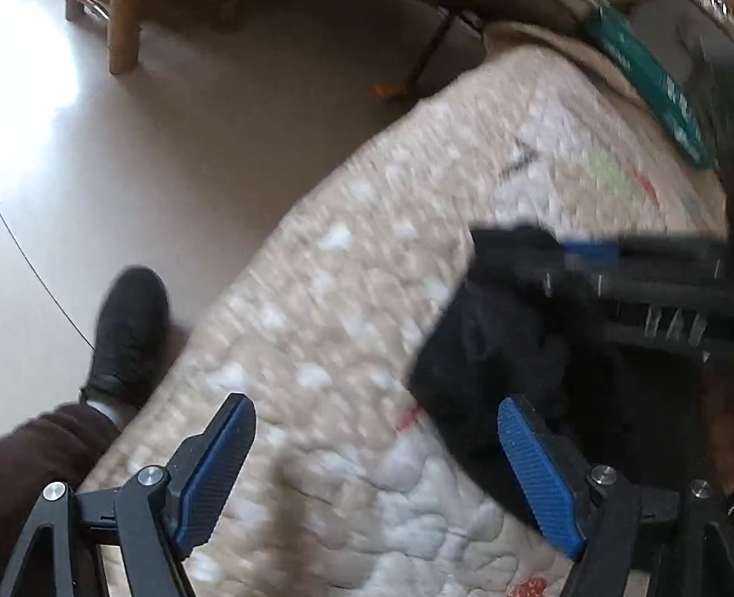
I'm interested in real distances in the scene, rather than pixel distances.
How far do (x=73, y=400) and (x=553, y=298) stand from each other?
47.5 centimetres

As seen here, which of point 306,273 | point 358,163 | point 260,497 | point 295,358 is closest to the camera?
point 260,497

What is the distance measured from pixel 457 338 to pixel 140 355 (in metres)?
0.347

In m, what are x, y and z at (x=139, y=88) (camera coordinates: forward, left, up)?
(0.477, 0.395, 0.359)

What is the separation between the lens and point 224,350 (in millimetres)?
155

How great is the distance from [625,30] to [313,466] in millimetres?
720

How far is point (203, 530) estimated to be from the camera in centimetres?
6.7

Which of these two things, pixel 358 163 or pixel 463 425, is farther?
pixel 358 163

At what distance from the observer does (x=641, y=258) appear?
0.148 m

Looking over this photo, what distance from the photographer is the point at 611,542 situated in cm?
4.6

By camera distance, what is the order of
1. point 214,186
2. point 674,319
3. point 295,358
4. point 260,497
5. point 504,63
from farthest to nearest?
point 214,186
point 504,63
point 295,358
point 260,497
point 674,319

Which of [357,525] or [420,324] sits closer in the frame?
[357,525]

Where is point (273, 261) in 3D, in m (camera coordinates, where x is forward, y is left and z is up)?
(0.189, 0.049, 0.019)

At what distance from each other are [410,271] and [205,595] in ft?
0.542

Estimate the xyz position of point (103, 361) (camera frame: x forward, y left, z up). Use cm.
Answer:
(32.4, 28.3, -6.7)

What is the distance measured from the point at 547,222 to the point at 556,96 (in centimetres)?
20.4

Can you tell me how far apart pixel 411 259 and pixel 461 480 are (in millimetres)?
104

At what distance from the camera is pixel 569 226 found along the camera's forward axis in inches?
8.88

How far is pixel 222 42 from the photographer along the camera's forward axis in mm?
581

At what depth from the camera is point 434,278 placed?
0.175 meters

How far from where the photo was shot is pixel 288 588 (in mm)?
100

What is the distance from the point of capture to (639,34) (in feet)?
1.569

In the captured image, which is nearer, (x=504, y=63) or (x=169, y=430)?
(x=169, y=430)
